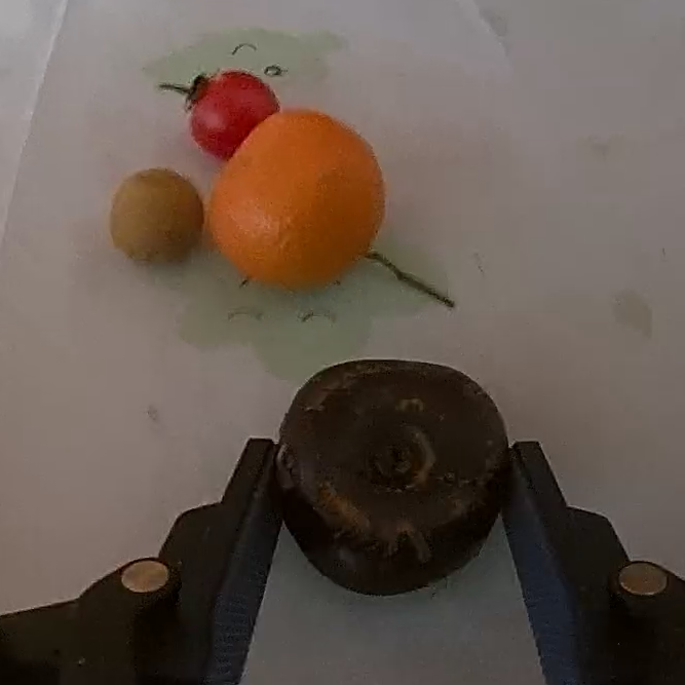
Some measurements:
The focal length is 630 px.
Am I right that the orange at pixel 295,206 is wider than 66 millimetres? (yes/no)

No

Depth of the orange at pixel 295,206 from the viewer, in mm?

Approximately 130 millimetres

